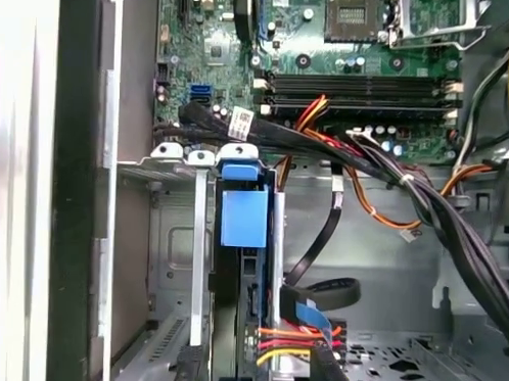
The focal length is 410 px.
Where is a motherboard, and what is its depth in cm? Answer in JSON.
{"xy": [265, 31], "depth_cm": 33.1}
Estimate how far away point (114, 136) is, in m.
0.182
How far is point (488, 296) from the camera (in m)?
0.212
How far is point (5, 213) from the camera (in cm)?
35.9
